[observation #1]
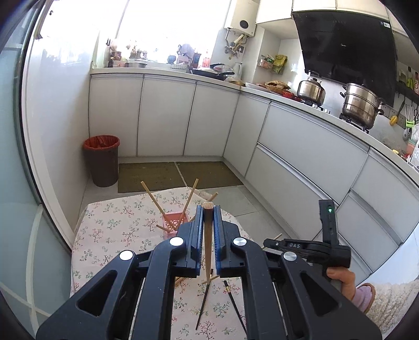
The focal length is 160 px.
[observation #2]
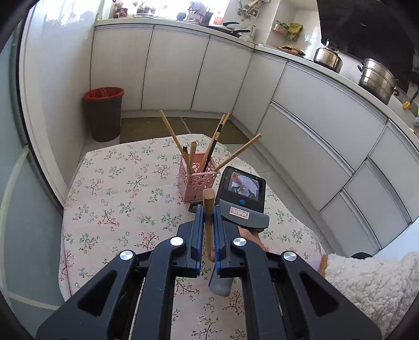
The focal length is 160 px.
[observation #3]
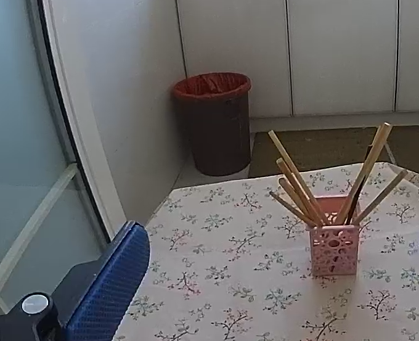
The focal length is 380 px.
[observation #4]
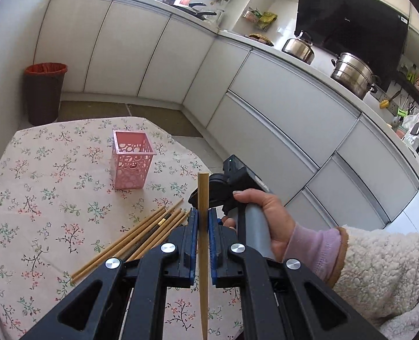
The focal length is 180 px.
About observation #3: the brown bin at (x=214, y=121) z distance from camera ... 1189 millimetres
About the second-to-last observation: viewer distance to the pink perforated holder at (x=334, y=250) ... 506 millimetres
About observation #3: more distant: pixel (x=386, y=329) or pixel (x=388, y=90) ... Pixel (x=388, y=90)
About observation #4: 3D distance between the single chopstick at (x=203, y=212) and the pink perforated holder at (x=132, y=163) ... 240 millimetres
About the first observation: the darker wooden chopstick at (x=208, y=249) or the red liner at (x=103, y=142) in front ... The darker wooden chopstick
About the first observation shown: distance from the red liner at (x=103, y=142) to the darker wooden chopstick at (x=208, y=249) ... 1151 millimetres
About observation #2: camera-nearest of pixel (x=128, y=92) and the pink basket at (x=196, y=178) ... The pink basket at (x=196, y=178)
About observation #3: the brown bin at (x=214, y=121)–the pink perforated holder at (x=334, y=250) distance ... 751 millimetres
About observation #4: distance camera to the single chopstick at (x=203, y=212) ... 117 millimetres
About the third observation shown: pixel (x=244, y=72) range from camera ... 1376 millimetres
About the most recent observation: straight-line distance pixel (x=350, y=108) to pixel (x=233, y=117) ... 677 millimetres
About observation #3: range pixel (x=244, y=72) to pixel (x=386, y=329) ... 1113 millimetres
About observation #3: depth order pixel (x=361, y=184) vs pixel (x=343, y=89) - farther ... Pixel (x=343, y=89)
